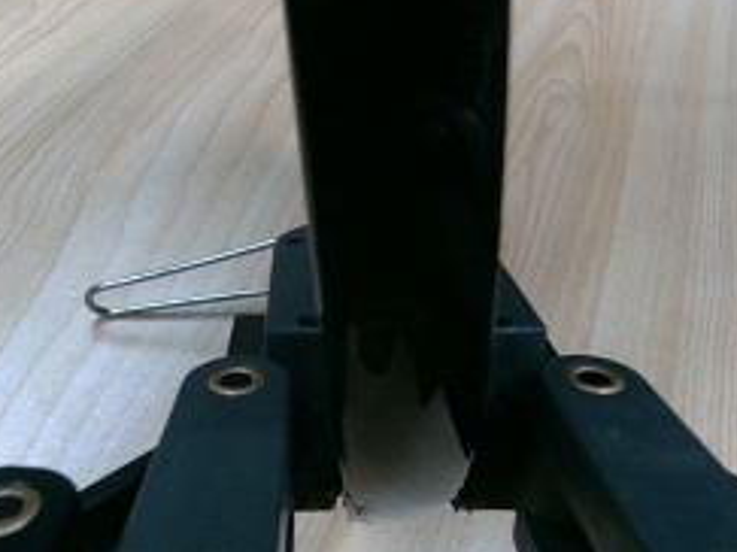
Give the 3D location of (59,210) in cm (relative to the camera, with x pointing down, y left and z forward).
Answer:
(-2.2, 10.3, 21.4)

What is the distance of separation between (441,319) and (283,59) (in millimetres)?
251

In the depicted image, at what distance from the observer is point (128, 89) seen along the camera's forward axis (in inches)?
10.35

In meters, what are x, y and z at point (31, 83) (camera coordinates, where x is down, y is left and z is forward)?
(-0.077, 0.134, 0.256)

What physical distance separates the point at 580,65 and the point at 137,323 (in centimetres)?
24.9

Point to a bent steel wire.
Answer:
(162, 274)

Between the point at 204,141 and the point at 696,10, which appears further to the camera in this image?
the point at 696,10

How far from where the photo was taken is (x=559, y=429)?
0.07 meters

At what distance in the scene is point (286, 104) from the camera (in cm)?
27.2

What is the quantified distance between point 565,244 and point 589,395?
6.81 inches

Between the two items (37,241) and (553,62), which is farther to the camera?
(553,62)

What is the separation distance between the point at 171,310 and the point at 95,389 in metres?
0.03

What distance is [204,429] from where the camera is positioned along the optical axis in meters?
0.07

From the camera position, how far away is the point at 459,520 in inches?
6.58

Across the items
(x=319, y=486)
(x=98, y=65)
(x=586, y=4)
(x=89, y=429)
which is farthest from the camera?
(x=586, y=4)

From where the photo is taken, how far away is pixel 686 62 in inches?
13.69

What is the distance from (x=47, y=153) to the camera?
23.2 cm

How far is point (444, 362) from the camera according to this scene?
0.07 m
